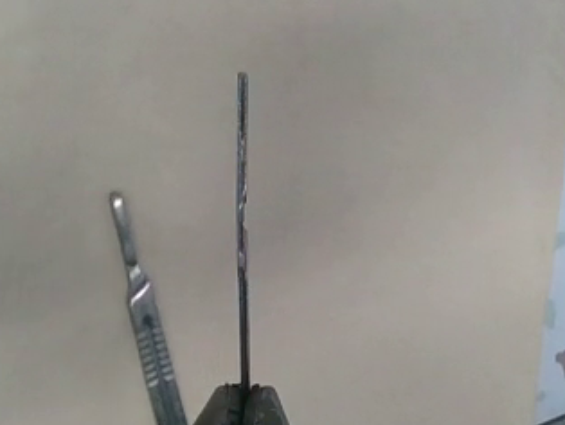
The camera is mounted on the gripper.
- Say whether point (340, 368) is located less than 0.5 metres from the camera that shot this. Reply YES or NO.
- YES
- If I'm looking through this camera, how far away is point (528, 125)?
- 0.28 metres or so.
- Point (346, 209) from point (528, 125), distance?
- About 0.09 metres.
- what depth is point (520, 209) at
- Approximately 0.29 metres.
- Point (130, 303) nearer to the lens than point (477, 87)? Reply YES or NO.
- YES
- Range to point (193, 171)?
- About 0.22 metres.
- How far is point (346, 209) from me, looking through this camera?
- Its depth is about 0.25 metres.
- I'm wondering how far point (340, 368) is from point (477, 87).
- About 0.12 metres apart.
